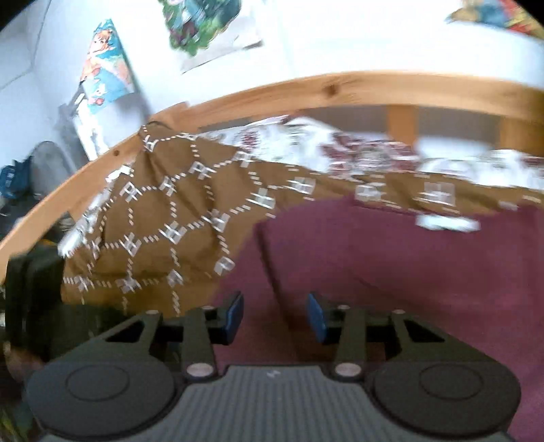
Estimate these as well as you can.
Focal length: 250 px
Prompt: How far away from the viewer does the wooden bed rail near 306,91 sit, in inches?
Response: 14.7 in.

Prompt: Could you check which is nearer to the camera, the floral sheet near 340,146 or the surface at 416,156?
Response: The surface at 416,156.

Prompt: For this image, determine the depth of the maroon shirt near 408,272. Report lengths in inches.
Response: 8.4 in.

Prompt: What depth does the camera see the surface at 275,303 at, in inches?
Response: 9.7 in.

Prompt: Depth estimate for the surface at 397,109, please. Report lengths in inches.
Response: 12.4 in.

